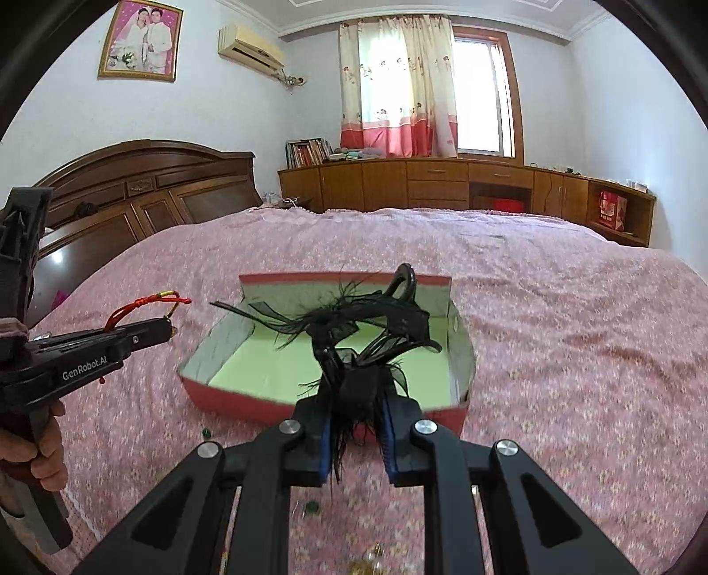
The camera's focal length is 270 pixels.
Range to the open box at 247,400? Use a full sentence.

The estimated depth of the open box at 247,400 from the camera is 0.20m.

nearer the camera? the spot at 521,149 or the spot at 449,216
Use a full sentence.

Between the spot at 449,216 and the spot at 521,149, the nearer to the camera turns out to be the spot at 449,216.

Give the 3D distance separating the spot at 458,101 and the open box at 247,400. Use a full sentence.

Measured in 3D, the distance from the spot at 458,101 to the open box at 247,400 is 2.87m.

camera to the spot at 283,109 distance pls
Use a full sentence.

The camera depth at the spot at 283,109 is 2.08m.

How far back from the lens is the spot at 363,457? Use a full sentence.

From where the picture was taken, the spot at 363,457 is about 0.20m away.

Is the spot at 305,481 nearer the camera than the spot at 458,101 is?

Yes

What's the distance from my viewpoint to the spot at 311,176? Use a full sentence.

Along the camera's viewing axis, the spot at 311,176 is 2.19m out.

